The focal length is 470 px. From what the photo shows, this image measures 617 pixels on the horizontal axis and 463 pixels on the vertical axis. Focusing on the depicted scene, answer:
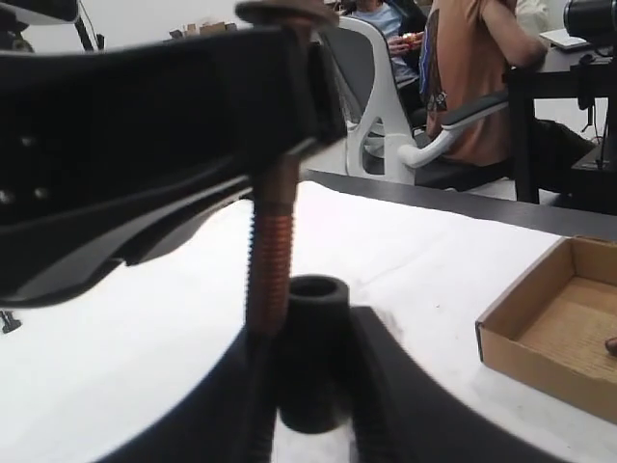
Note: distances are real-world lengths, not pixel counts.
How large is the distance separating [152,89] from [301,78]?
29 millimetres

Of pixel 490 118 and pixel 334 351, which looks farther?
pixel 490 118

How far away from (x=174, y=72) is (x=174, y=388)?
16.03 inches

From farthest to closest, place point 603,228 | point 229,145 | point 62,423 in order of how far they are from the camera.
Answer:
point 603,228
point 62,423
point 229,145

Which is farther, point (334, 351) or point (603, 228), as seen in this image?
point (603, 228)

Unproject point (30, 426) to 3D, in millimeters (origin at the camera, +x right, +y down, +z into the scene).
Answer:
(-254, 197, 433)

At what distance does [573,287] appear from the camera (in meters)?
0.435

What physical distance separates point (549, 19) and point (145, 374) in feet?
16.511

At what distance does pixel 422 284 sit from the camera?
49.6 cm

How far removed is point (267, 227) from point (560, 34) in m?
1.778

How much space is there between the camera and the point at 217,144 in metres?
0.092

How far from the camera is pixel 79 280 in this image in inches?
4.45

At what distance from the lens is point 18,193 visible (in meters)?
0.098

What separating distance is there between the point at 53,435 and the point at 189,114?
17.28 inches

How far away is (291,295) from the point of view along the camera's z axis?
0.108 meters

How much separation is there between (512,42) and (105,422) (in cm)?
133.1

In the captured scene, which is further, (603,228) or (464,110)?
(464,110)

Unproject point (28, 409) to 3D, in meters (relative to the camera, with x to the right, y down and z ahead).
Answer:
(-0.270, 0.191, 0.457)

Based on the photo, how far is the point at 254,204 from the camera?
0.096 m

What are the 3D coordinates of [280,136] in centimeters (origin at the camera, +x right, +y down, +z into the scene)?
(-0.6, -1.4, 8.9)

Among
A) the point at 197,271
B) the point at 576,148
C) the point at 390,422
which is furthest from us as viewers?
the point at 576,148

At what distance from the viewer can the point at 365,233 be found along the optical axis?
2.073ft

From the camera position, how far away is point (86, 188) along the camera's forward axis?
0.098 meters
